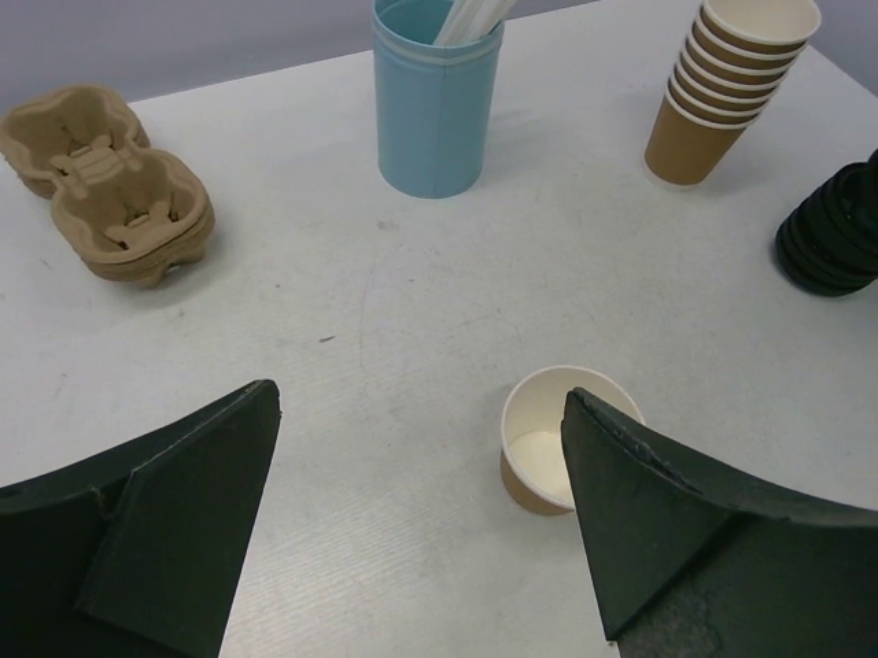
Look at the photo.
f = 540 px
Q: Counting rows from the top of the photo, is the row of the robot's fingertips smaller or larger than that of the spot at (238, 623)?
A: smaller
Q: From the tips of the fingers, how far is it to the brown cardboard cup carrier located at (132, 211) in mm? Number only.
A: 401
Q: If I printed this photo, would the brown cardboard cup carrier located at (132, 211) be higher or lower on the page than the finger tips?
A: higher
